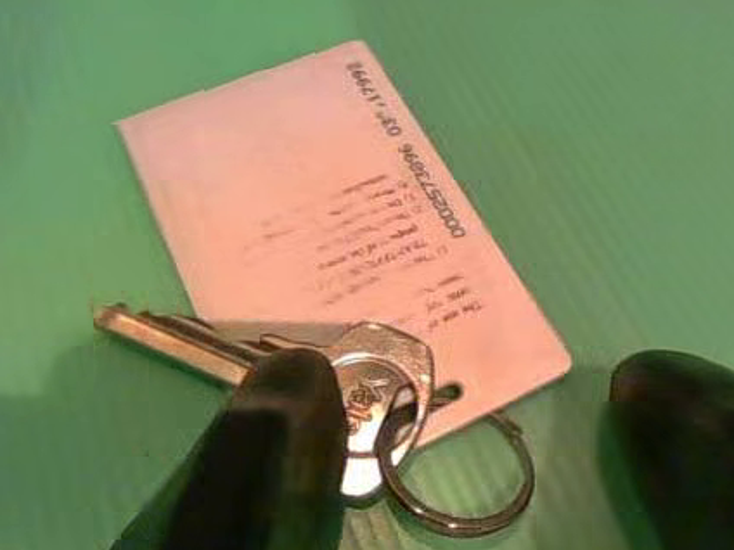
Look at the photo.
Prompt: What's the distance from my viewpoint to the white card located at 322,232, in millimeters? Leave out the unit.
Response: 124

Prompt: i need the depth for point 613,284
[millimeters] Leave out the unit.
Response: 119

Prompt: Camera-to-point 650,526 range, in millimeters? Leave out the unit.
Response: 99

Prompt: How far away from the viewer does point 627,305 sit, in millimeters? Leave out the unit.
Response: 117

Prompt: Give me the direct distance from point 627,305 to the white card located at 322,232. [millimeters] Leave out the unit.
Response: 54

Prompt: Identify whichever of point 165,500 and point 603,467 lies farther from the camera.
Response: point 603,467

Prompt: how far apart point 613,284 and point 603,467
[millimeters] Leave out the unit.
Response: 33

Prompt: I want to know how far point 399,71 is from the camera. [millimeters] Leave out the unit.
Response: 143

